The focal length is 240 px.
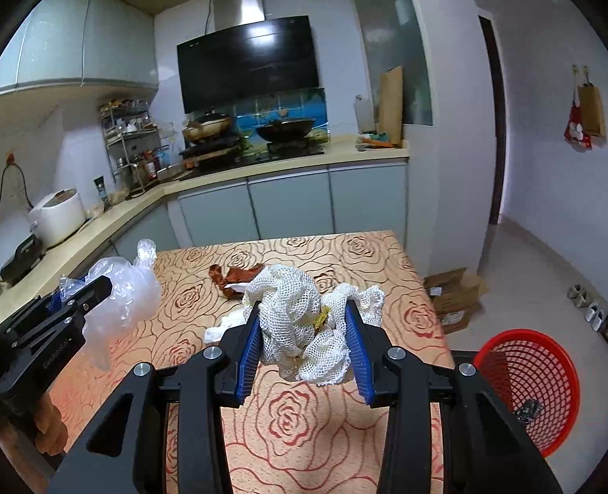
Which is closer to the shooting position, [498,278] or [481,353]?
[481,353]

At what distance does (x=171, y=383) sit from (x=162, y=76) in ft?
6.138

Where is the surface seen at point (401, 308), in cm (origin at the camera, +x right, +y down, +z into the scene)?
(14.3, 9.0, 32.6)

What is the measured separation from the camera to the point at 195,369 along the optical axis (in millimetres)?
65

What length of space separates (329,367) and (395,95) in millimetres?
1165

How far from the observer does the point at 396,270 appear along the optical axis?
40.7cm

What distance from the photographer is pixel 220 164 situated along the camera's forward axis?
114.0 centimetres

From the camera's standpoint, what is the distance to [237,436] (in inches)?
7.46

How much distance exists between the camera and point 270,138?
1.146m

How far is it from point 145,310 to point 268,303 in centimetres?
14.4

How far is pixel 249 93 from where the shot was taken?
3.946ft

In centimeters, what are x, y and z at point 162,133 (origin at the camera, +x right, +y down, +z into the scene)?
(-97.4, -78.8, 132.6)

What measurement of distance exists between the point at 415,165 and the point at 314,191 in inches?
18.46

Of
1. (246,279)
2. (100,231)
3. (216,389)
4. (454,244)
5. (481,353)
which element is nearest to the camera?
(216,389)

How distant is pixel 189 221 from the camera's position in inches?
43.24

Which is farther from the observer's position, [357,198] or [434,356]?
[357,198]

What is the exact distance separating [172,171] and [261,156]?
1.809 feet

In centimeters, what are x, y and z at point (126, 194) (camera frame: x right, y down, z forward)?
(-94.5, -28.2, 100.6)

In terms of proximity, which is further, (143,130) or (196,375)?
(143,130)

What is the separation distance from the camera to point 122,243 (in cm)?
70.2

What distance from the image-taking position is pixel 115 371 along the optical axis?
0.258m

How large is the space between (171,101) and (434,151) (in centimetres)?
157.8

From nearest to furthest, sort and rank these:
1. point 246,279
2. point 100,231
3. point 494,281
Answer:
point 246,279, point 100,231, point 494,281
